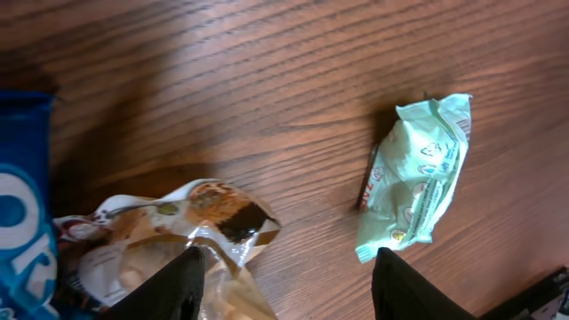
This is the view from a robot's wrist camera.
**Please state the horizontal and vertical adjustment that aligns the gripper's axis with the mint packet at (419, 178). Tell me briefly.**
Move 8.8cm to the right and 2.1cm down.

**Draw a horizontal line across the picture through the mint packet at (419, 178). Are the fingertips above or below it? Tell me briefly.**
The fingertips appear below the mint packet at (419, 178) in the picture.

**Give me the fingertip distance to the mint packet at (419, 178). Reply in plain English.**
Straight-line range from the fingertips to the mint packet at (419, 178): 13.0cm.

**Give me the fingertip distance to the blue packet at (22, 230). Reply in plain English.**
Straight-line range from the fingertips to the blue packet at (22, 230): 10.1cm.

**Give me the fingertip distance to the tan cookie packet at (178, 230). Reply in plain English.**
Straight-line range from the fingertips to the tan cookie packet at (178, 230): 5.0cm.

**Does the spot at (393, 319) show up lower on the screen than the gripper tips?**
Yes.

